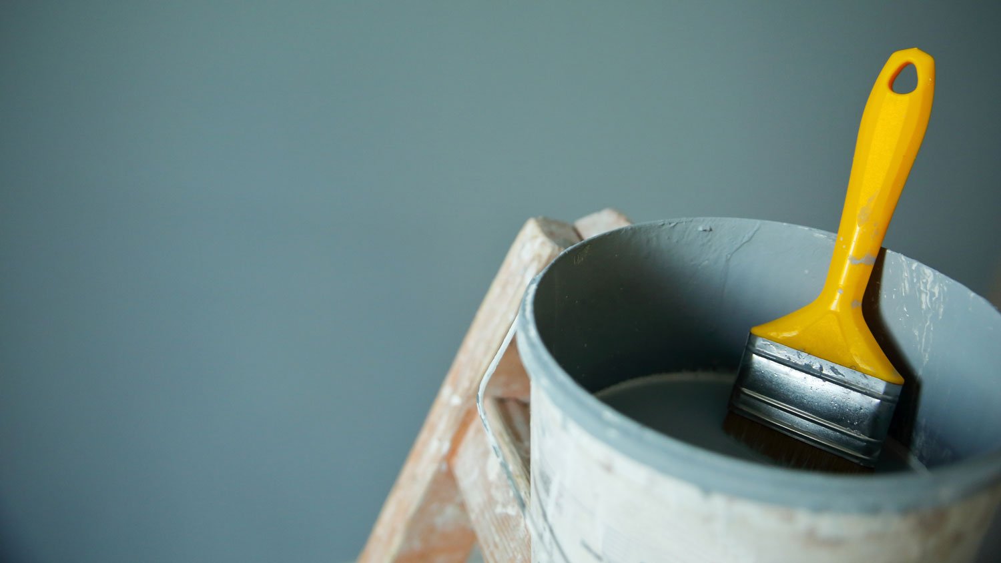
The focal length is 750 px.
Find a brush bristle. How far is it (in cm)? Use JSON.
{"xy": [787, 447], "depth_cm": 33.8}
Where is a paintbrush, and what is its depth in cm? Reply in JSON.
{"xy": [829, 337], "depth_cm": 32.2}
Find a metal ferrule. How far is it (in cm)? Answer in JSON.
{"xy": [814, 400], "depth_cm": 32.9}
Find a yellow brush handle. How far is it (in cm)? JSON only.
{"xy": [865, 223], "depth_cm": 30.0}
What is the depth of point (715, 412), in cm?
37.7
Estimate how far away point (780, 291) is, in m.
0.36
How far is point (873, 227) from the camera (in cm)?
29.9
